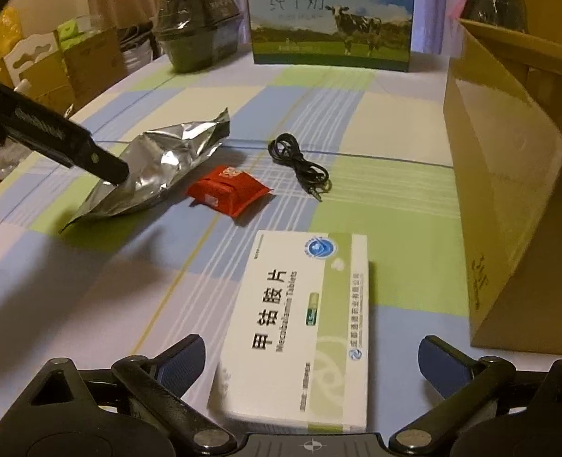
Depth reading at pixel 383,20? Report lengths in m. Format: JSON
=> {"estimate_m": 0.466}
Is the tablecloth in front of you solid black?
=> No, it's a pastel check.
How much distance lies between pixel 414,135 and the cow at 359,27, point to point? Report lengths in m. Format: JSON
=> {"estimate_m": 0.260}
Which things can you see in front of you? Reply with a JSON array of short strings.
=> ["white and green medicine box", "small red packet", "coiled black cable", "crumpled silver foil packet", "brown cardboard box", "box with a cow picture", "clear plastic container with a dark lower part", "checked tablecloth", "black gripper fingers"]
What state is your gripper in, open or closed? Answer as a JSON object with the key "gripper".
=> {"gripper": "open"}
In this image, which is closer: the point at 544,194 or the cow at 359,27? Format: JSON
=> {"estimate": "point at 544,194"}
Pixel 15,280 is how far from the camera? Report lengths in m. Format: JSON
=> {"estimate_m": 0.251}
